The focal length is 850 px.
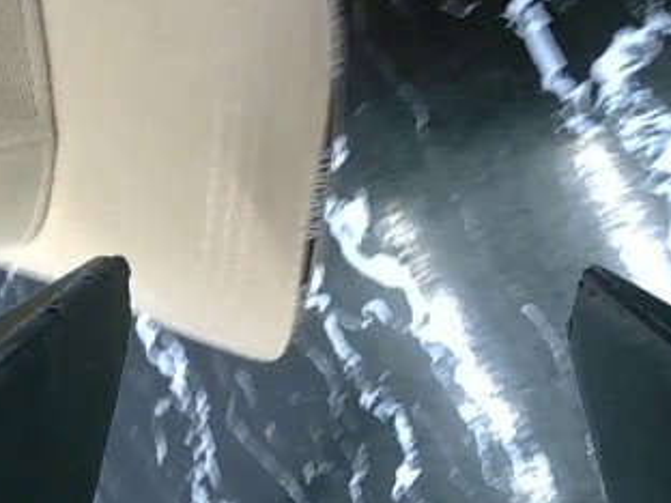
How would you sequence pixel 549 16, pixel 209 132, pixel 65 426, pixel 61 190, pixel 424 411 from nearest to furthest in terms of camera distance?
1. pixel 65 426
2. pixel 209 132
3. pixel 61 190
4. pixel 549 16
5. pixel 424 411

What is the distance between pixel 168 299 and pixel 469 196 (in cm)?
14.9

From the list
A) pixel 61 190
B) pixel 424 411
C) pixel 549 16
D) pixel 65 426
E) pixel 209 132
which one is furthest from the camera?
pixel 424 411

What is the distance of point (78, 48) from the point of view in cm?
19.6

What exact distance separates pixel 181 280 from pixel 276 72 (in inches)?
2.60

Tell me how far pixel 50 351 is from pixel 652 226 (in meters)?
0.23

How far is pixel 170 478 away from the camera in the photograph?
527 millimetres

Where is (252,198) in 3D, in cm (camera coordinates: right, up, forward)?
(-1.9, 1.3, 20.0)

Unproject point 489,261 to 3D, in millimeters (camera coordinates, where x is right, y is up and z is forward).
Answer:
(62, -3, 339)

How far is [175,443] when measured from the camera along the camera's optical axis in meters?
0.51

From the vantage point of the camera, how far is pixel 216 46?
0.18 meters

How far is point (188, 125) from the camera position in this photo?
0.20 m

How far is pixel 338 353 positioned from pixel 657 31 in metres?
0.21

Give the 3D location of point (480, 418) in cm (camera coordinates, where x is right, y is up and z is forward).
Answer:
(6.3, -7.1, 37.1)

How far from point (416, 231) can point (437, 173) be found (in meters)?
0.03

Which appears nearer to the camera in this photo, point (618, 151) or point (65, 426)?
point (65, 426)

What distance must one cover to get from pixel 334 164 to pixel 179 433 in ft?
0.71

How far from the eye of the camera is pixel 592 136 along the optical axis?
29.5cm

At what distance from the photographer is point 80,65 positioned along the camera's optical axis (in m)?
0.20

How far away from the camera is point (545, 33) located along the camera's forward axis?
0.29 meters

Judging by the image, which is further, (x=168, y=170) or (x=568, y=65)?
(x=568, y=65)

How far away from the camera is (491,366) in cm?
35.7

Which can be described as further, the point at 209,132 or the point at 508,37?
the point at 508,37
